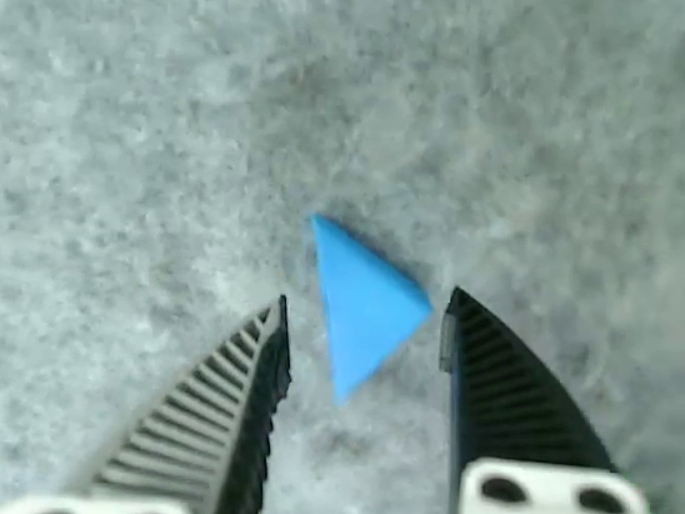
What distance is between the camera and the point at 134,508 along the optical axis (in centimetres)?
7.3

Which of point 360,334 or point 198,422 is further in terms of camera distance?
point 360,334

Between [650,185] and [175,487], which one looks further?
[650,185]

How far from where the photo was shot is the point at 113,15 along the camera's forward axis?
0.339 ft

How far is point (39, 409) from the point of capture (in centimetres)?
14.5

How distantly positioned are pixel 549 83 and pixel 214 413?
0.09 m

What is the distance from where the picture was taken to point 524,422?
0.09 m

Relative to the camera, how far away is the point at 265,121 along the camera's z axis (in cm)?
11.4

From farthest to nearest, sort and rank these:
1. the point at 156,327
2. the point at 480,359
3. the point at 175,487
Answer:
the point at 156,327
the point at 480,359
the point at 175,487

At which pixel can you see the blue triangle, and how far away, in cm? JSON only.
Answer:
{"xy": [369, 299], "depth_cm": 12.1}

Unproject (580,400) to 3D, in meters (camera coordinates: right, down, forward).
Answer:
(0.062, 0.038, 0.151)

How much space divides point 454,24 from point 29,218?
3.76 inches

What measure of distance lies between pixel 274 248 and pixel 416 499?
8.8cm

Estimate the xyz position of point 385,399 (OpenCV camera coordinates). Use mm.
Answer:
(11, 36, 147)

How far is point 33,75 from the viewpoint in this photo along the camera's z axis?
0.11 meters

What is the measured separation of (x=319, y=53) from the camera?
0.11 m

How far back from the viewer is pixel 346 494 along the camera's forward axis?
0.16m
